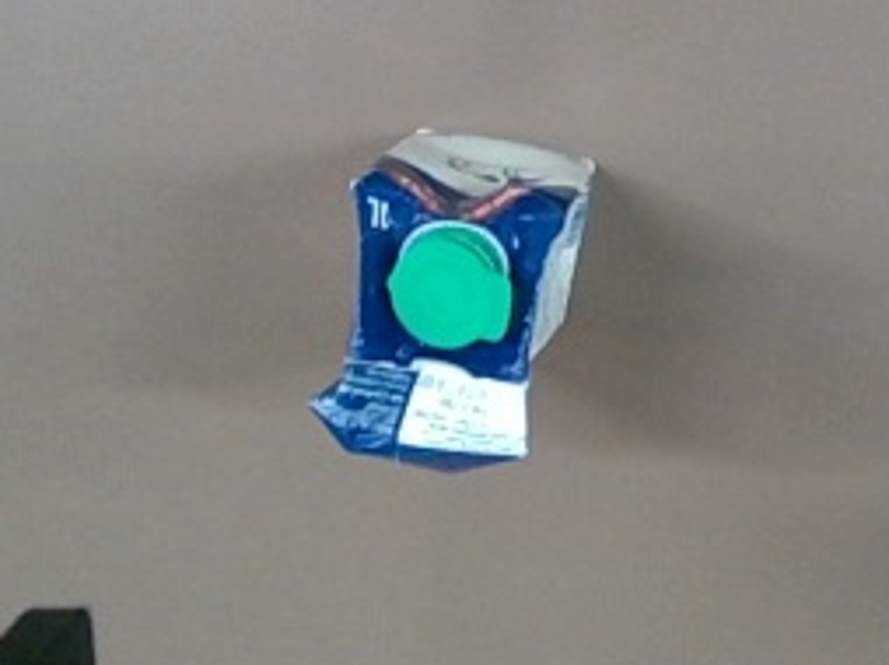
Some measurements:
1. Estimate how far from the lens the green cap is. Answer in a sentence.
It's 363 mm away.
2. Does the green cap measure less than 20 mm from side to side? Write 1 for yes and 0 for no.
0
